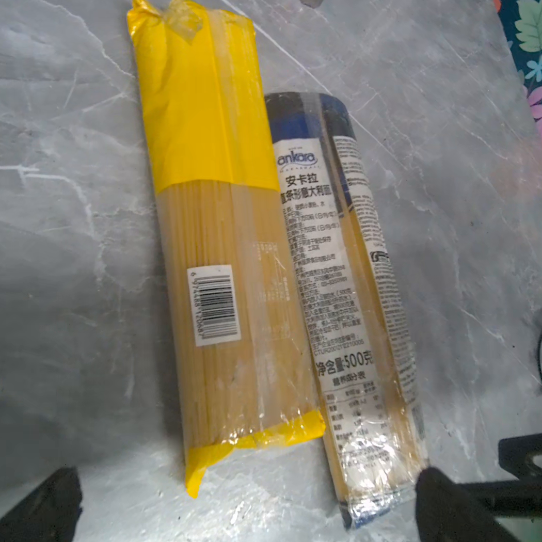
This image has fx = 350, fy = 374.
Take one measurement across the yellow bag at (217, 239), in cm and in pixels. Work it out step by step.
True span ≈ 7.4 cm
Opposite edges: (162, 247), (285, 231)
Span in the image = √((285 − 162)² + (247 − 231)²) = 124 px
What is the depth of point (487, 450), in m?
0.287
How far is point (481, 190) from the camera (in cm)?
36.3
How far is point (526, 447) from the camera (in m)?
0.189
